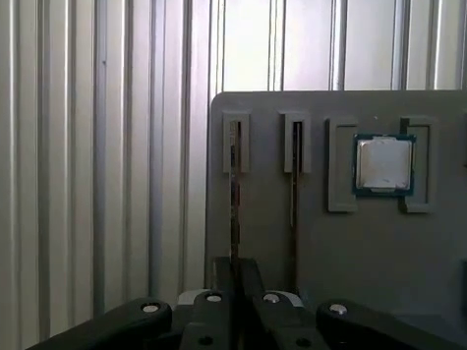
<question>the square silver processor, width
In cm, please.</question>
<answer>3.2 centimetres</answer>
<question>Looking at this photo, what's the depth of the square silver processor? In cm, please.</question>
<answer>23.2 centimetres</answer>
